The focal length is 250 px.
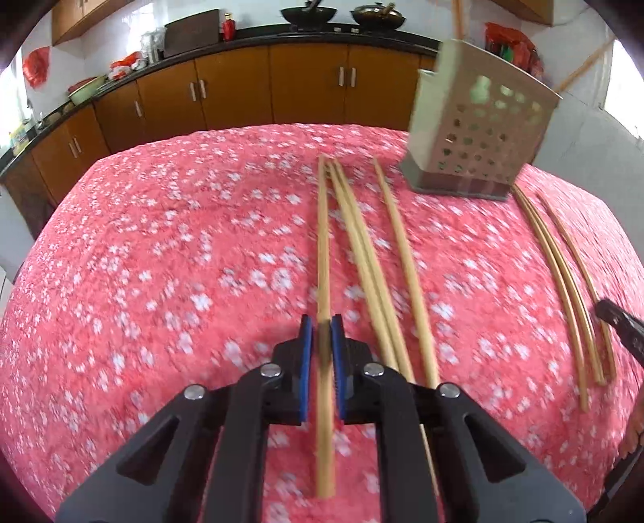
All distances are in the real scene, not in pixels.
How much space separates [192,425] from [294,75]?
1.274 metres

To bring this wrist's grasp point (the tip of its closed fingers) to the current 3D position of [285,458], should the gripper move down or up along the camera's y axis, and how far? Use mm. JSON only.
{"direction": "down", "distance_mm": 53}

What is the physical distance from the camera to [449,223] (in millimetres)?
179

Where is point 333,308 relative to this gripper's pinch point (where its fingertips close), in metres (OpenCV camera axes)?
(0.007, -0.010, 0.002)

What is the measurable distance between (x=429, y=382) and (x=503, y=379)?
0.172ft

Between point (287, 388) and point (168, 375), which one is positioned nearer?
point (287, 388)

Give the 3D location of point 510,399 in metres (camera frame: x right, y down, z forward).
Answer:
(0.110, 0.079, 0.095)

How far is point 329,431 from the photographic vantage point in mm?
91

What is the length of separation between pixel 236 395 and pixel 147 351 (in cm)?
9.0

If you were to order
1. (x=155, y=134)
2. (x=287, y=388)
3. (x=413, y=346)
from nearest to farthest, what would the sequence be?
(x=287, y=388), (x=413, y=346), (x=155, y=134)

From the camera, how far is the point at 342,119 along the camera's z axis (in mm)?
1131

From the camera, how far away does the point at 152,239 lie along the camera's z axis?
0.525ft

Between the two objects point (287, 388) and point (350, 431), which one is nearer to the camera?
point (287, 388)

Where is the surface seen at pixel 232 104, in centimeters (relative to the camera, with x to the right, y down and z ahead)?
(-44.6, -79.2, 99.7)

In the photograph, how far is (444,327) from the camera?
126 millimetres

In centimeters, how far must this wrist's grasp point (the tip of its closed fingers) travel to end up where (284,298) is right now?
2.6

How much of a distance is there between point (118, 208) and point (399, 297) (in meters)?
0.267

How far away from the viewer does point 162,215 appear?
17.7 centimetres

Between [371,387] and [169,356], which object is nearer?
[371,387]

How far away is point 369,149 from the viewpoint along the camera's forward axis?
0.796ft

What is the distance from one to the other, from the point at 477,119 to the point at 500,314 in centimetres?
14.5

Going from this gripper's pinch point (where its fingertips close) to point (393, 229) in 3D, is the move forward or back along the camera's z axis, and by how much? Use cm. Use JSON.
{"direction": "forward", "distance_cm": 3.9}

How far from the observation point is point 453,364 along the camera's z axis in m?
0.112

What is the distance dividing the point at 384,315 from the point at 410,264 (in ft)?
0.128

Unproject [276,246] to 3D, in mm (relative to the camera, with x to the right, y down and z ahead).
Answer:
(-29, -10, 158)

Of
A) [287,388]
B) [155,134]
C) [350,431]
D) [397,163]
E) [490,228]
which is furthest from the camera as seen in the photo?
[155,134]

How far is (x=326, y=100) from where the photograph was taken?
104.1 cm
